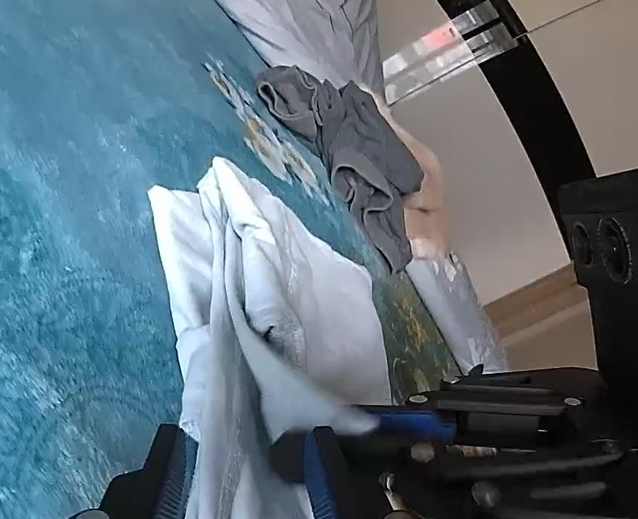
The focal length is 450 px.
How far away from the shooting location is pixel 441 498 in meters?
0.100

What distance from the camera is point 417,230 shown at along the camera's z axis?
81.1 cm

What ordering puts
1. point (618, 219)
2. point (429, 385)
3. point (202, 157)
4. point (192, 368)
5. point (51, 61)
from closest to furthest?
point (618, 219), point (192, 368), point (51, 61), point (202, 157), point (429, 385)

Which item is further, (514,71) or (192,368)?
(514,71)

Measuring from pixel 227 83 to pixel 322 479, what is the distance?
0.478 meters

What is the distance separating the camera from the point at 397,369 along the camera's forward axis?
0.487 m

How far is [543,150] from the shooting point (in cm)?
175.9

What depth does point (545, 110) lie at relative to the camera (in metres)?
1.693

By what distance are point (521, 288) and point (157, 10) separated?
6.539ft

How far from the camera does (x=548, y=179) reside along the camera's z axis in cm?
180.1

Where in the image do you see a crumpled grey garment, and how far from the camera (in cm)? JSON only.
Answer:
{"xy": [349, 147], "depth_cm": 63.2}

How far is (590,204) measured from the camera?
140mm

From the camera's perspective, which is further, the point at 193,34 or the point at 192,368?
the point at 193,34

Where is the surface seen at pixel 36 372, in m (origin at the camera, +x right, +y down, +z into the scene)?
(-0.094, 0.036, 0.125)

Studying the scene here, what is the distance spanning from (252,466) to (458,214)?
6.263ft

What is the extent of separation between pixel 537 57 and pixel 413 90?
0.585 metres

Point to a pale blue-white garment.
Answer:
[269, 315]

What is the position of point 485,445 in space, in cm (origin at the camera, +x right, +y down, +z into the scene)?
(5.9, 6.0, 13.5)

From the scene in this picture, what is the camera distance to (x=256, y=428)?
0.164 metres
